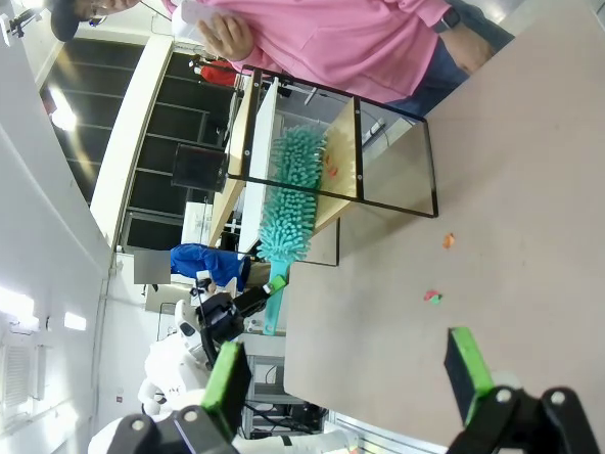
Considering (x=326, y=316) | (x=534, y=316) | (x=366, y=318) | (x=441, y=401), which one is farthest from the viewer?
(x=326, y=316)

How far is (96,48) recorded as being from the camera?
4996 mm

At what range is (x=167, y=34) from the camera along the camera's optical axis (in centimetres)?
522.9

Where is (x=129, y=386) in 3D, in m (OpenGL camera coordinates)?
(-2.369, -2.157, -4.398)

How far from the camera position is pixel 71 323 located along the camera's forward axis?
342.9cm

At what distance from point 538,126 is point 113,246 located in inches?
211.60

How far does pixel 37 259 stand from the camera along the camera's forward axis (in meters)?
2.494

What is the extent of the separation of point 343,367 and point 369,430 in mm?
246

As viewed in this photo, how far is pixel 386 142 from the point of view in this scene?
809mm

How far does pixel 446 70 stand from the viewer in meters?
0.695

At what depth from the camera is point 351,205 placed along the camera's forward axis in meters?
0.578

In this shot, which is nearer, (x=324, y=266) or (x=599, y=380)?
(x=599, y=380)

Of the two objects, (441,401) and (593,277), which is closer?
(593,277)

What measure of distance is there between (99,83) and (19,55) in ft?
12.843

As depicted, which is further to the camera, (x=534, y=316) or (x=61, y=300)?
(x=61, y=300)

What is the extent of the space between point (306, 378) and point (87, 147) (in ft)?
16.844

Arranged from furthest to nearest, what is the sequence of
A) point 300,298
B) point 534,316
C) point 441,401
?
point 300,298, point 441,401, point 534,316

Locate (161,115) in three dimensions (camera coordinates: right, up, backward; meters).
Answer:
(-2.109, 1.702, -5.190)

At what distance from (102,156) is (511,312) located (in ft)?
17.955

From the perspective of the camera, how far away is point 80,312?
147.79 inches

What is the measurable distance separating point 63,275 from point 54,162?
1.252 meters

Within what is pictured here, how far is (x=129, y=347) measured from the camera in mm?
4571

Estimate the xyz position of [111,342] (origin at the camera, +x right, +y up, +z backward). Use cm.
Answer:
(-263.6, -157.2, -452.5)
